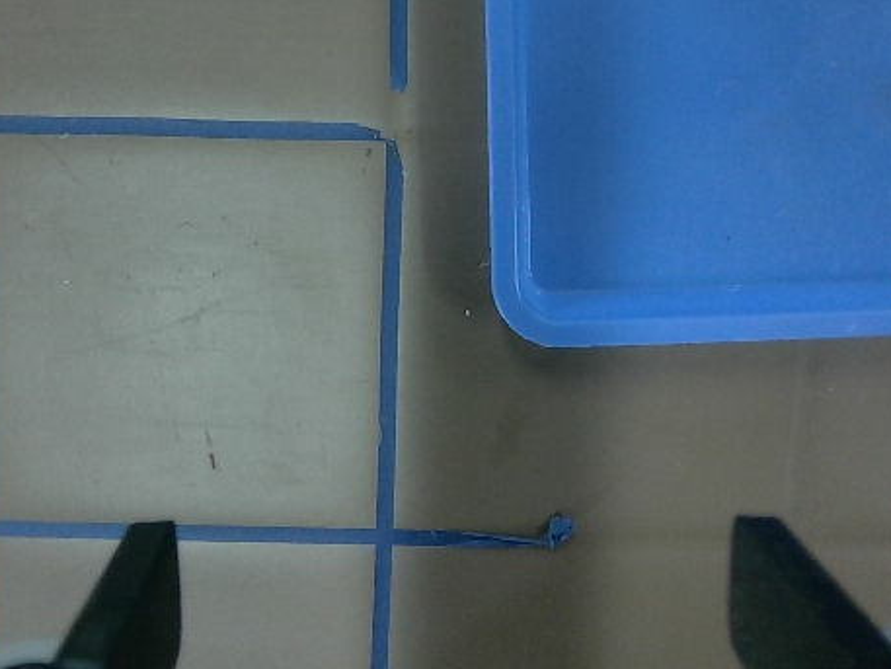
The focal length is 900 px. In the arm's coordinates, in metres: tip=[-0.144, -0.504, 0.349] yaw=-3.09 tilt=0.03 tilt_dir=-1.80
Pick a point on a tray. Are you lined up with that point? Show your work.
Tray: pixel (749, 26)
Going straight down, the gripper lands at: (410, 254)
Offset right in the picture ≈ 0.191 m
Offset up in the picture ≈ 0.124 m
Picture right, in the arm's axes = (cos(yaw), sin(yaw)) = (cos(-3.09), sin(-3.09)) = (-0.999, -0.052)
Picture up, in the arm's axes = (-sin(yaw), cos(yaw)) = (0.052, -0.999)
Move = offset right × picture right + offset up × picture up = 0.191 × (-0.999, -0.052) + 0.124 × (0.052, -0.999) = (-0.184, -0.134) m
Target = tip + move = (-0.144, -0.504) + (-0.184, -0.134) = (-0.328, -0.638) m
Length of the move = √((-0.184)² + (-0.134)²) = 0.228 m
Lined up (within 0.02 m)? 0.228 ≥ 0.02, so no
